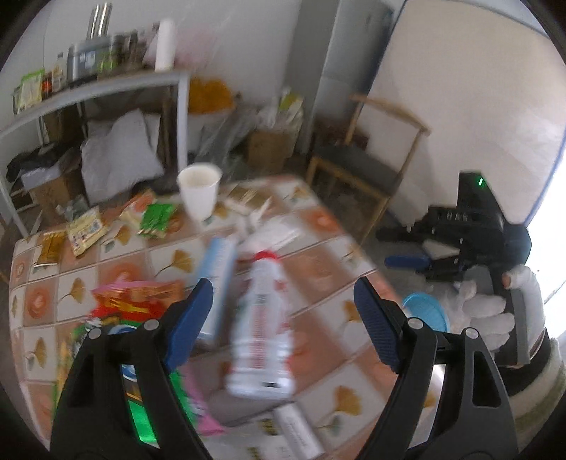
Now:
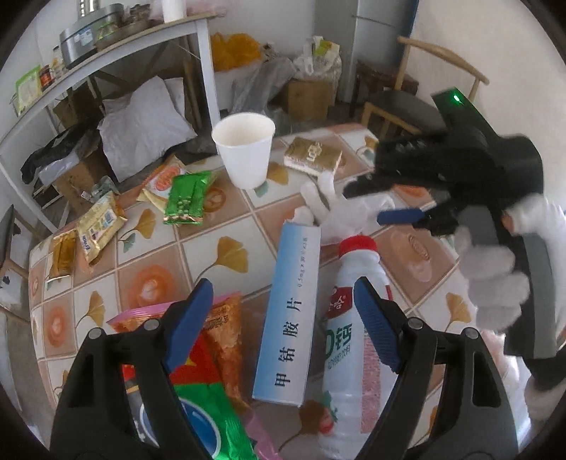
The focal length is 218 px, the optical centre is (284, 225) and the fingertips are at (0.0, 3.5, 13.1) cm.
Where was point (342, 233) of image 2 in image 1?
[255, 250]
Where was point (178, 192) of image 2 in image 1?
[150, 215]
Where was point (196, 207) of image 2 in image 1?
[161, 227]
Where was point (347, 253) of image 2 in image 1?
[255, 261]
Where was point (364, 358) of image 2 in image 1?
[253, 318]
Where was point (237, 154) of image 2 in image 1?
[192, 193]
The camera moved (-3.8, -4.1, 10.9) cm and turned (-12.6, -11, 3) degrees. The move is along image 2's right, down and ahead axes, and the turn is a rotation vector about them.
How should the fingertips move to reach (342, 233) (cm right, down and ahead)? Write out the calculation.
Same point in image 1: (255, 250)
Lens distortion: small
Corrected for the turn = (255, 250) rotated by (12.6, 11, -3) degrees = (297, 202)
Parallax in x = 297 - 342 = -45 px
Pixels from centre = 297 - 284 = 13 px
Depth = (focal length * move right - pixels from centre * move ahead) / parallax = (218 * (-3.8) - 13 * 10.9) / (-45) = (-828.4 - 141.7) / (-45) = -970.1 / (-45) = 21.6 cm
Right of the camera ~ 5.9 cm
Down from the camera ~ 0.8 cm
Offset = (right, down, depth) - fingertips = (5.9, 0.8, 21.6) - (0.0, 3.5, 13.1) = (5.9, -2.7, 8.5) cm
Is that point where the fingertips would close? no
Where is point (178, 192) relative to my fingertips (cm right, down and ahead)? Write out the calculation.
Same point in image 1: (150, 215)
Lens distortion: too large to triangulate
Estimated depth ~ 23.7 cm
Right of the camera ~ -12.6 cm
Down from the camera ~ -3.9 cm
Offset = (right, down, depth) - fingertips = (-12.6, -3.9, 23.7) - (0.0, 3.5, 13.1) = (-12.6, -7.4, 10.6) cm
Is that point where the fingertips would close? no
